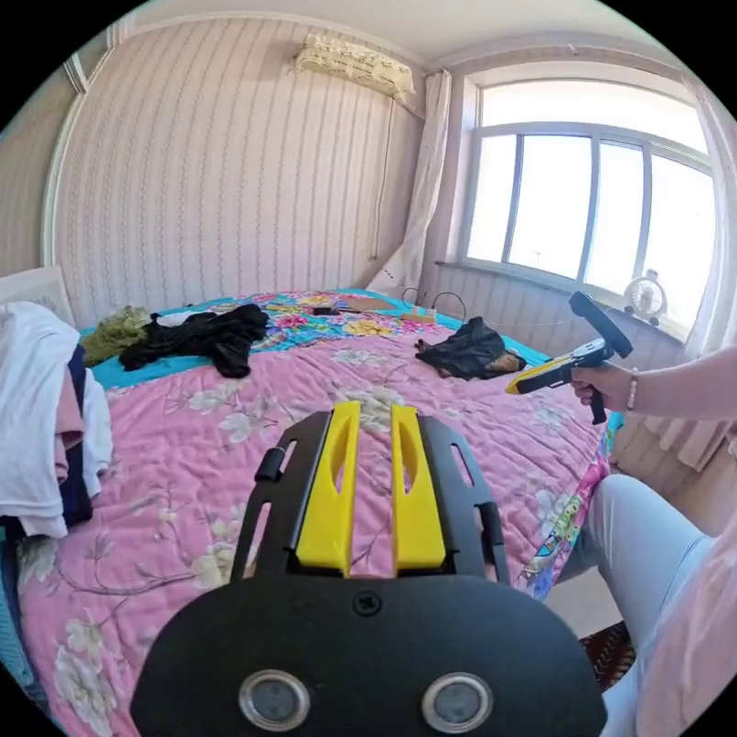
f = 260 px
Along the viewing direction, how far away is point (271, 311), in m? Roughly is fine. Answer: The depth is 1.34 m.
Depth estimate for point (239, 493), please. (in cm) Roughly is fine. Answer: I'd estimate 32 cm.
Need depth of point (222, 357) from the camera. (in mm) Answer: Estimated at 703 mm.
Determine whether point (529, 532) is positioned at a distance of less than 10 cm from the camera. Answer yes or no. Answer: no
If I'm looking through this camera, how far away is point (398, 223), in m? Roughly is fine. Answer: Depth: 2.19 m.
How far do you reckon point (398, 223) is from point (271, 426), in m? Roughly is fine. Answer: My estimate is 2.30 m.
